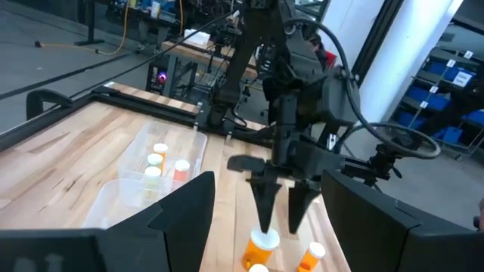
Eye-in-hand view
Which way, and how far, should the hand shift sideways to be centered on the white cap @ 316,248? right by 107 mm
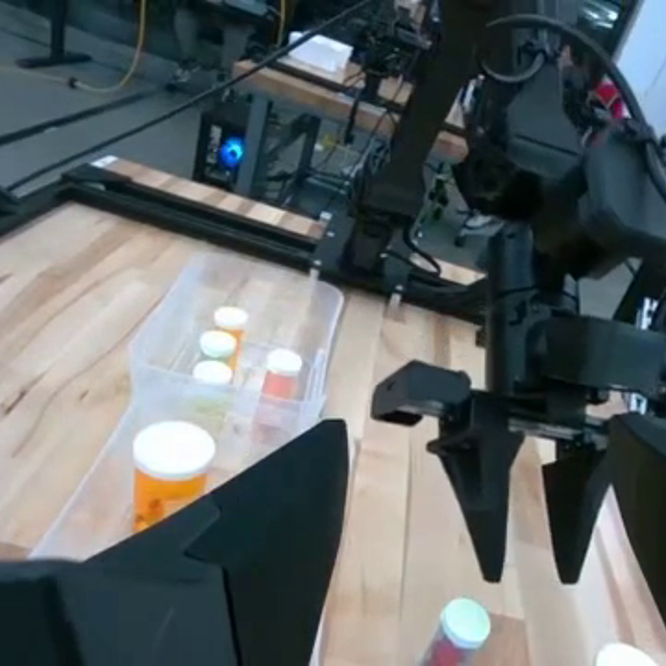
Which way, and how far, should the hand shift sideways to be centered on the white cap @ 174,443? left by 158 mm
